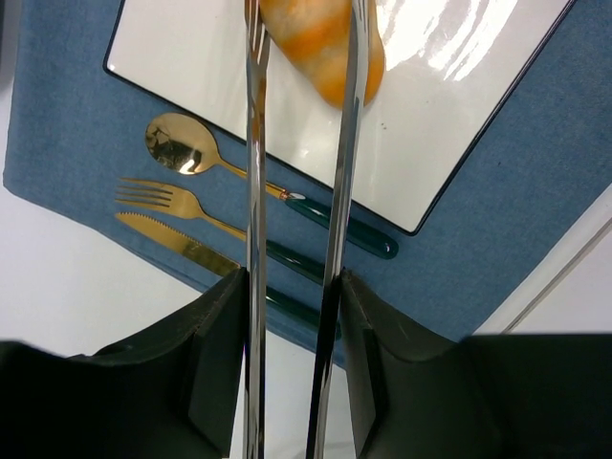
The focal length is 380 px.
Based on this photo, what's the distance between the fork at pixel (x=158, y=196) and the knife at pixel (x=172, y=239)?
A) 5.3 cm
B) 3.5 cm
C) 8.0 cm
B)
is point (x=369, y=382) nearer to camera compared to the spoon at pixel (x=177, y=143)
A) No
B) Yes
B)
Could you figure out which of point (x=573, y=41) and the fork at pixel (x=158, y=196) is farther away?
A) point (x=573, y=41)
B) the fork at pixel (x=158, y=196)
B)
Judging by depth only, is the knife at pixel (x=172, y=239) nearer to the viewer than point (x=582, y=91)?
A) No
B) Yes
A)
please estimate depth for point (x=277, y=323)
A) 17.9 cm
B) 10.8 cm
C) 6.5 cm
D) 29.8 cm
D)
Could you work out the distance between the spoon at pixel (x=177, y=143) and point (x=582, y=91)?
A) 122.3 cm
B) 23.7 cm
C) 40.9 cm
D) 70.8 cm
B)
